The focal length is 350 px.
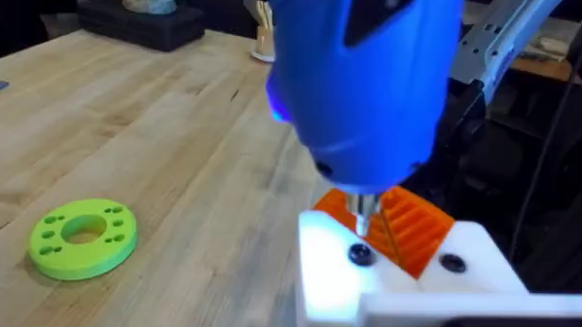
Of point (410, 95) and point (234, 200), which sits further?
point (234, 200)

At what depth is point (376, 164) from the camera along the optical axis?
3.67 inches

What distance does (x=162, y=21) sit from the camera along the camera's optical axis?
72.8 cm

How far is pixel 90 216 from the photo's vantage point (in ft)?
1.111

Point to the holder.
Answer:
(401, 280)

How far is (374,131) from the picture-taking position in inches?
3.41

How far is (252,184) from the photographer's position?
444mm

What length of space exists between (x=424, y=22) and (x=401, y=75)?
0.011 m

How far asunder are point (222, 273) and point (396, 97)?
28.8cm

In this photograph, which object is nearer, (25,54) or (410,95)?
(410,95)

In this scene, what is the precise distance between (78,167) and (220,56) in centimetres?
45.4

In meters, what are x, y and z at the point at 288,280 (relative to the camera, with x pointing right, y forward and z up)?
(-0.002, 0.335, -0.111)

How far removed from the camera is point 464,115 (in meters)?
0.451

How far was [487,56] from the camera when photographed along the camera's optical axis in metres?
0.450

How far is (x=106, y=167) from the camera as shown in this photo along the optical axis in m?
0.427

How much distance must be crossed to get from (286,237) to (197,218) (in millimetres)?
99

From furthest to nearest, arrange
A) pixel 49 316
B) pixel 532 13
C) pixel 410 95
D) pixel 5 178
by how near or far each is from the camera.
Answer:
1. pixel 532 13
2. pixel 5 178
3. pixel 49 316
4. pixel 410 95

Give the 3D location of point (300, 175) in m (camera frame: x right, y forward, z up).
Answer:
(0.012, 0.474, -0.016)
